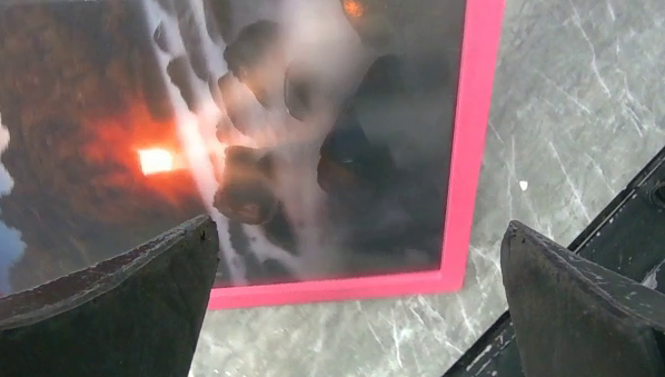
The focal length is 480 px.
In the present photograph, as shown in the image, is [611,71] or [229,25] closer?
[229,25]

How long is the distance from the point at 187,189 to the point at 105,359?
26.4 cm

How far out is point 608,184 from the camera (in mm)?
471

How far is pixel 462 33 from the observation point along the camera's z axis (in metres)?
0.272

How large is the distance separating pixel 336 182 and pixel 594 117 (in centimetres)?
32.6

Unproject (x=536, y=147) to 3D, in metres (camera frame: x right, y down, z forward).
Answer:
(0.216, -0.043, 0.488)

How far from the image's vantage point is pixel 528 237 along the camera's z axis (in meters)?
0.120

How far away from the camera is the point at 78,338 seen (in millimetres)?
84

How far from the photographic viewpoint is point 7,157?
0.330 m

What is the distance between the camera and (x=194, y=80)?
0.295 metres

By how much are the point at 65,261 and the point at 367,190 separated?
0.788ft

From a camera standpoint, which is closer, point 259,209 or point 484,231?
point 259,209

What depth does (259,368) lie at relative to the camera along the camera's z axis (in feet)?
1.457

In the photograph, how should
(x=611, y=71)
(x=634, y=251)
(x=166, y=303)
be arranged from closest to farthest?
(x=166, y=303) → (x=634, y=251) → (x=611, y=71)

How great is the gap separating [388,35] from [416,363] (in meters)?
0.299

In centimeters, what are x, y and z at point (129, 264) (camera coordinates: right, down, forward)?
(-4.3, 1.6, 10.7)

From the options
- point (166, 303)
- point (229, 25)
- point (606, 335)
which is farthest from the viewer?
point (229, 25)

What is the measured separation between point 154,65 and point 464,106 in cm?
19.1

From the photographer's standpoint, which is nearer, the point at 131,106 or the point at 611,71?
the point at 131,106

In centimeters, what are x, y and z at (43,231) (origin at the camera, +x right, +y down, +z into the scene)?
(-21.0, 3.1, 37.2)

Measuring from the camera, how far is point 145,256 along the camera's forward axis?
111mm

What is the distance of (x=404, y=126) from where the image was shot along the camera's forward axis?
31.5cm

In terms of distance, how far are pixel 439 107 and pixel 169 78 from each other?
0.167m
